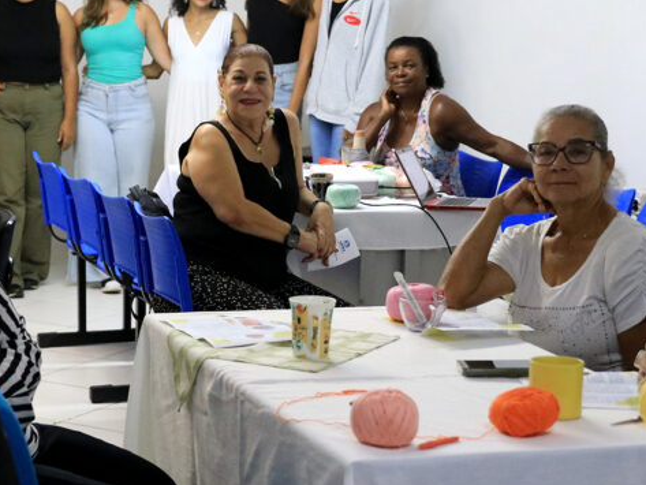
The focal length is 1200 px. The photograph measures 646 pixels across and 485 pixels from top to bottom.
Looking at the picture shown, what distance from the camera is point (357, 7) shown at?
6.81m

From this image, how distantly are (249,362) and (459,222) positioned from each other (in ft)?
6.93

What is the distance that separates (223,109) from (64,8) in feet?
10.3

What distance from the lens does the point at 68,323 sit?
5.90m

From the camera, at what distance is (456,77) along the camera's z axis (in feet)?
22.8

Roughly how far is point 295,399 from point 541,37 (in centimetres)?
434

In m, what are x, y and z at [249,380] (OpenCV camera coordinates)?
(-0.13, 0.24, 2.05)

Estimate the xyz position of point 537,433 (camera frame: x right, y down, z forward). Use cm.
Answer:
(31, 28, 173)

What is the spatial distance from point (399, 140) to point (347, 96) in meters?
1.73

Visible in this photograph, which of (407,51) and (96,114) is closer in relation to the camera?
(407,51)

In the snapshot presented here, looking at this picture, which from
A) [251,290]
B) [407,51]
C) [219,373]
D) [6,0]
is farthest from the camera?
[6,0]

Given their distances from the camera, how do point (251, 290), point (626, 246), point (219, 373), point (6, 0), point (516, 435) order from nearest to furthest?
1. point (516, 435)
2. point (219, 373)
3. point (626, 246)
4. point (251, 290)
5. point (6, 0)

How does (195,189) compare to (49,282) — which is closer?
(195,189)

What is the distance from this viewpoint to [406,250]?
431cm

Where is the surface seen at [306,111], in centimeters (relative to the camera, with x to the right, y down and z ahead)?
(-10, -80, 726)

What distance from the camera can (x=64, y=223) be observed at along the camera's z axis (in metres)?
4.95

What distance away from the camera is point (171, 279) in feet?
11.5

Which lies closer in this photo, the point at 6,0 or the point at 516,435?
the point at 516,435

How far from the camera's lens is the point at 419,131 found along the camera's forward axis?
16.5ft

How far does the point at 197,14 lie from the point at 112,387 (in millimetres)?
3023

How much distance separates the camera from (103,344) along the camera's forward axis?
5376 mm

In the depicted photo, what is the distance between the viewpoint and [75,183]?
450cm

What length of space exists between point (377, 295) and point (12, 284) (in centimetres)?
304
